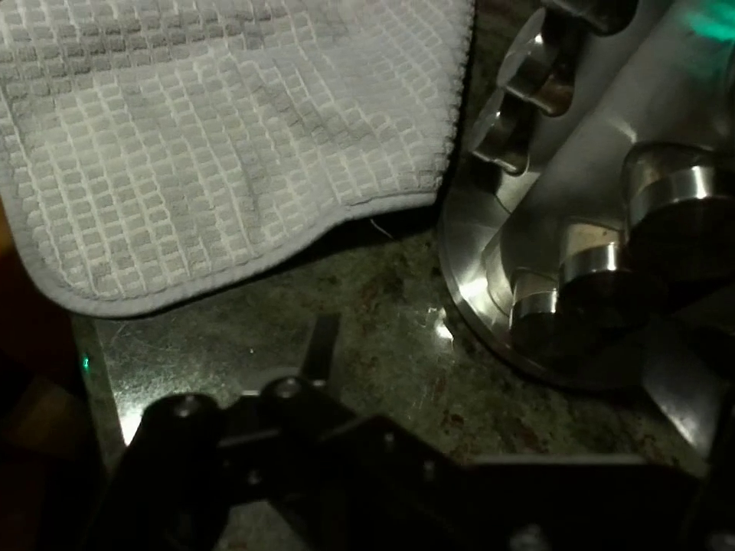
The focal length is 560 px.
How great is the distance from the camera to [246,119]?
400 mm

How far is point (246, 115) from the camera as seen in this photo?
40.1 cm

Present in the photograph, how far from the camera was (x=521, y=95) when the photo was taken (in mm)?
292

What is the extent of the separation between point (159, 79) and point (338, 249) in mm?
178

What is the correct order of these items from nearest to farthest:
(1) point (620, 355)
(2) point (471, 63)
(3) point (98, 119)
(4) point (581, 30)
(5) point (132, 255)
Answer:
(4) point (581, 30) → (1) point (620, 355) → (5) point (132, 255) → (3) point (98, 119) → (2) point (471, 63)

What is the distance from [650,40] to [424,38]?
0.825ft

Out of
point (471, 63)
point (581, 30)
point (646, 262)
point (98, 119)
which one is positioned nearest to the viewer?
point (646, 262)

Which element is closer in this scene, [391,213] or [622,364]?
[622,364]

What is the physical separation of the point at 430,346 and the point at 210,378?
0.444 feet

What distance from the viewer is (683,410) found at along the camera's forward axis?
13.7cm

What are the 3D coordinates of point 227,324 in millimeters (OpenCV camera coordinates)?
(-86, 30, 345)

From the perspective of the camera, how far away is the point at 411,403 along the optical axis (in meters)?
0.341

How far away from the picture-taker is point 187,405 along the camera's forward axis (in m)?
0.107

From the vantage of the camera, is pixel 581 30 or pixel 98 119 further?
pixel 98 119

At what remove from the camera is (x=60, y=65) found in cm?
37.8

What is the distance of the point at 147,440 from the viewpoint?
0.100 metres

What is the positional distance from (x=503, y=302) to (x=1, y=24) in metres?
0.361

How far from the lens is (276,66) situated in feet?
1.332

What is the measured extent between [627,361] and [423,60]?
0.821 feet

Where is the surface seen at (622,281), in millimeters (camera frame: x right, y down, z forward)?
(105, 2, 228)

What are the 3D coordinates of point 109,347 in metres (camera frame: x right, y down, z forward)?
(-0.150, 0.042, 0.333)

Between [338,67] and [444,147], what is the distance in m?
0.107

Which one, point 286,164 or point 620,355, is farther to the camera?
point 286,164
